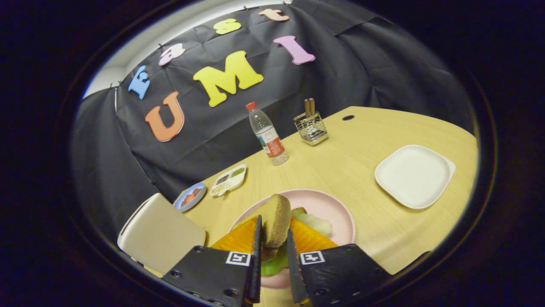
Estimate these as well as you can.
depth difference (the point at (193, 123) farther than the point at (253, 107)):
322 mm
